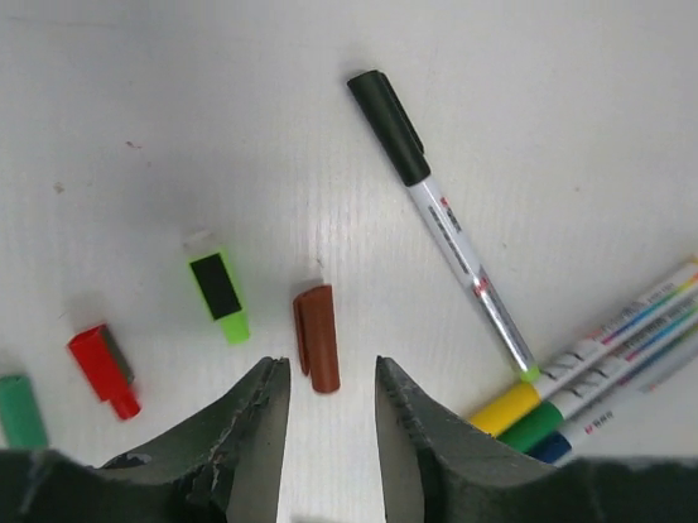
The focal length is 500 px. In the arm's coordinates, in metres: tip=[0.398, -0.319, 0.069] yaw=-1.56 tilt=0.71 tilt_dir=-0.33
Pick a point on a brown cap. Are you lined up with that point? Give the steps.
Brown cap: at (313, 310)
Where the gripper would land, going straight down: (304, 336)
Gap right in the image ≈ 0.003 m
Gap up in the image ≈ 0.010 m
Image right, in the arm's axes = (cos(yaw), sin(yaw)) = (cos(-1.56), sin(-1.56)) = (0.011, -1.000)
Image up, in the arm's axes = (-sin(yaw), cos(yaw)) = (1.000, 0.011)
Move = gap right × image right + gap up × image up = 0.003 × (0.011, -1.000) + 0.010 × (1.000, 0.011) = (0.010, -0.003) m
Goal = tip + move = (0.398, -0.319) + (0.010, -0.003) = (0.408, -0.322) m
Length of the move = √(0.010² + (-0.003)²) = 0.010 m
Lined up (within 0.02 m)? 0.010 < 0.02, so yes
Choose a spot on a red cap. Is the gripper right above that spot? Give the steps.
Red cap: at (95, 350)
Where the gripper would land, going straight down: (304, 336)
Gap right in the image ≈ -0.072 m
Gap up in the image ≈ 0.000 m
Image right, in the arm's axes = (cos(yaw), sin(yaw)) = (cos(-1.56), sin(-1.56)) = (0.011, -1.000)
Image up, in the arm's axes = (-sin(yaw), cos(yaw)) = (1.000, 0.011)
Move = gap right × image right + gap up × image up = -0.072 × (0.011, -1.000) + 0.000 × (1.000, 0.011) = (-0.001, 0.072) m
Goal = tip + move = (0.398, -0.319) + (-0.001, 0.072) = (0.397, -0.247) m
Length of the move = √((-0.001)² + 0.072²) = 0.072 m
Lined up (within 0.02 m)? 0.072 ≥ 0.02, so no
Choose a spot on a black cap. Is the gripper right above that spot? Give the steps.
Black cap: at (372, 91)
Where the gripper would land, going straight down: (304, 336)
Gap right in the image ≈ 0.022 m
Gap up in the image ≈ 0.085 m
Image right, in the arm's axes = (cos(yaw), sin(yaw)) = (cos(-1.56), sin(-1.56)) = (0.011, -1.000)
Image up, in the arm's axes = (-sin(yaw), cos(yaw)) = (1.000, 0.011)
Move = gap right × image right + gap up × image up = 0.022 × (0.011, -1.000) + 0.085 × (1.000, 0.011) = (0.085, -0.021) m
Goal = tip + move = (0.398, -0.319) + (0.085, -0.021) = (0.483, -0.340) m
Length of the move = √(0.085² + (-0.021)²) = 0.088 m
Lined up (within 0.02 m)? 0.088 ≥ 0.02, so no
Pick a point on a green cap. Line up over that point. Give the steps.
Green cap: at (19, 416)
Where the gripper would land, going straight down: (304, 336)
Gap right in the image ≈ -0.100 m
Gap up in the image ≈ -0.024 m
Image right, in the arm's axes = (cos(yaw), sin(yaw)) = (cos(-1.56), sin(-1.56)) = (0.011, -1.000)
Image up, in the arm's axes = (-sin(yaw), cos(yaw)) = (1.000, 0.011)
Move = gap right × image right + gap up × image up = -0.100 × (0.011, -1.000) + (-0.024) × (1.000, 0.011) = (-0.025, 0.100) m
Goal = tip + move = (0.398, -0.319) + (-0.025, 0.100) = (0.373, -0.219) m
Length of the move = √((-0.025)² + 0.100²) = 0.103 m
Lined up already (within 0.02 m)? 0.103 ≥ 0.02, so no
